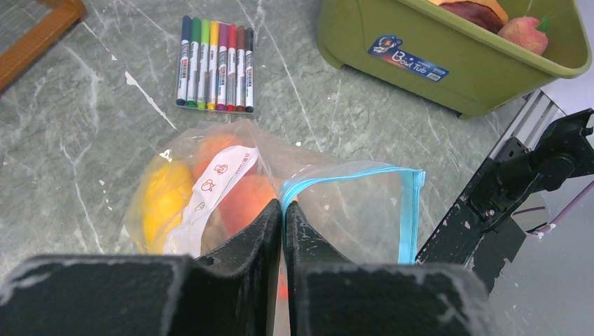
- Which is further off, the surface at [407, 38] or the surface at [373, 152]?
= surface at [373, 152]
- Does the surface at [61, 211] lie farther from the camera than the surface at [377, 242]?
= nope
- Roughly how far is the surface at [373, 152] from the surface at [407, 38] in the actual scene? (in centimeters) Round it. Just the number.
= 16
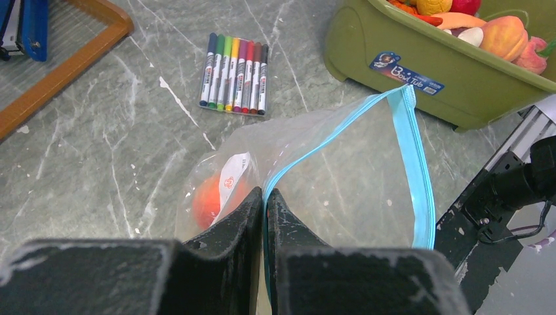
- Which is further off, the surface at [290, 71] or the surface at [478, 72]?
= surface at [290, 71]
- Does the surface at [484, 262] lie farther from the camera than the surface at [18, 183]?
= yep
- Roughly how far is the surface at [290, 71] from the surface at [478, 72] in the actual scene? (in centimeters) Round it. Just the number.
= 28
